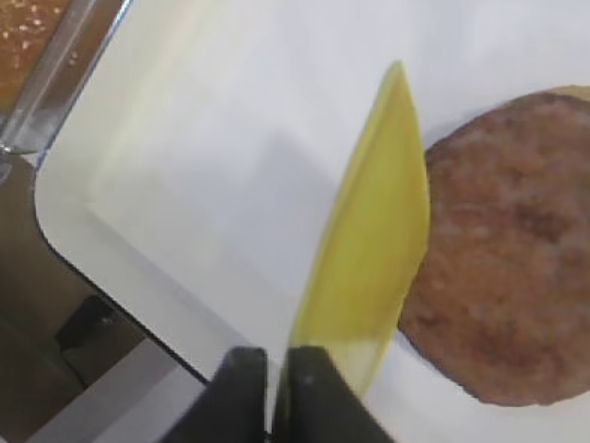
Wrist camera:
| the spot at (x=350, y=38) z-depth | 11.0 in |
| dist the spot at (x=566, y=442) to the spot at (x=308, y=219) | 4.8 in |
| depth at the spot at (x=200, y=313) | 11.8 in |
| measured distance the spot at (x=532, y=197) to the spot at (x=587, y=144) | 0.8 in |
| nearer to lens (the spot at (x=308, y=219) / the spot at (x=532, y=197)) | the spot at (x=532, y=197) |
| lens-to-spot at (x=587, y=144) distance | 8.5 in |
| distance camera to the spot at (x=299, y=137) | 11.2 in |
